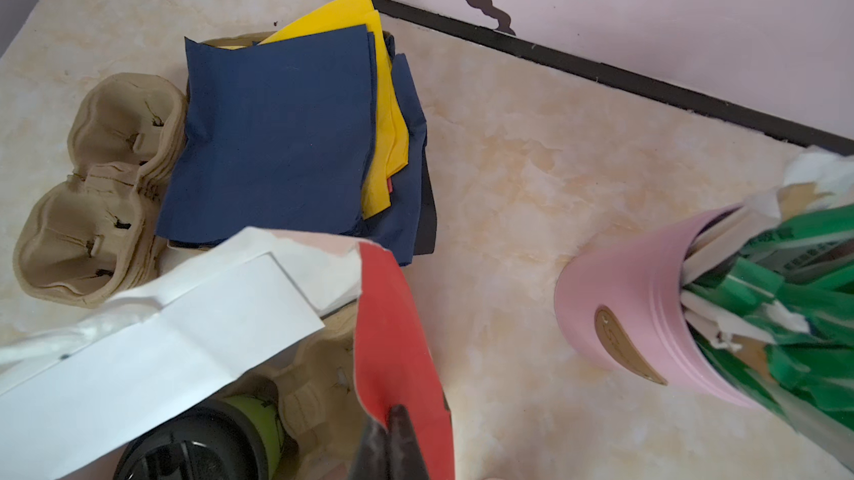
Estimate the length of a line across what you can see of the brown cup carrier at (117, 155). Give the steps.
Actual size ~ 21.6 cm
Edge pixels: (72, 304), (143, 74)
Size in the image = sqrt((143 - 72)**2 + (304 - 74)**2) = 241 px
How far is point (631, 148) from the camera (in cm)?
35.8
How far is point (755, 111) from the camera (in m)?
0.374
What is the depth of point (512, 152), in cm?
36.6
